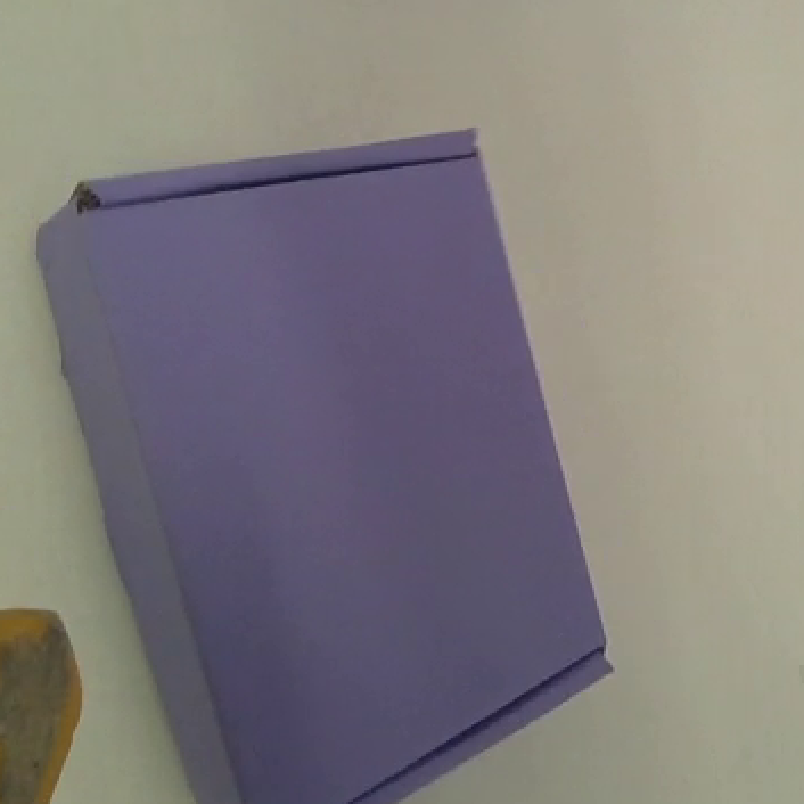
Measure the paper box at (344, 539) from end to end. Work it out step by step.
True span ≈ 14.8 cm
Endpoints: (246, 162), (410, 792)
Apparent span = √((410 - 246)² + (792 - 162)²) = 651 px
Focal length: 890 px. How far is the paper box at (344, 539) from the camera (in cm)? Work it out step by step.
Distance from the camera = focal length · true span / apparent span = 890 · 14.8 / 651 = 20.2 cm
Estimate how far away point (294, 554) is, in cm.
19.4
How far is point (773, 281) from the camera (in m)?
0.370
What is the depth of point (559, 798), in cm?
28.0
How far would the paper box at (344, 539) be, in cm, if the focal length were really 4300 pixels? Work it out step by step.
Distance from the camera = focal length · true span / apparent span = 4300 · 14.8 / 651 = 97.8 cm
